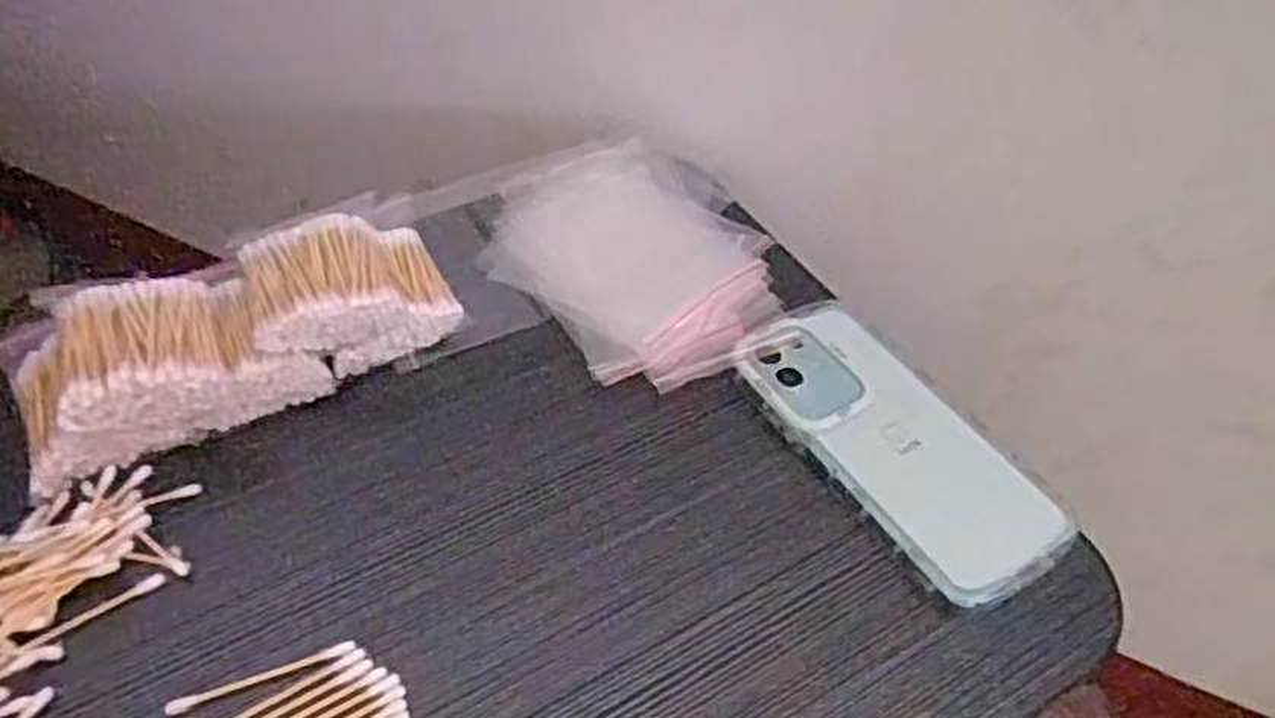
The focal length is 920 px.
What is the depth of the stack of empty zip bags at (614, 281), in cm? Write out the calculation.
Edge pixels: (519, 175), (720, 372)
True span across the line of sight ≈ 15.4 cm
Apparent span = √((720 - 519)² + (372 - 175)²) = 281 px
Distance = focal length · true span / apparent span = 920 · 15.4 / 281 = 50.4 cm
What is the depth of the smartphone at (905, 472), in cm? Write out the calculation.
Edge pixels: (773, 325), (1032, 581)
True span across the line of sight ≈ 17.1 cm
Apparent span = √((1032 - 773)² + (581 - 325)²) = 364 px
Distance = focal length · true span / apparent span = 920 · 17.1 / 364 = 43.2 cm
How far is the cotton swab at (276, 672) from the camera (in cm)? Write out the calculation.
Edge pixels: (164, 711), (356, 646)
True span across the line of sight ≈ 7.8 cm
Apparent span = √((356 - 164)² + (711 - 646)²) = 203 px
Distance = focal length · true span / apparent span = 920 · 7.8 / 203 = 35.3 cm
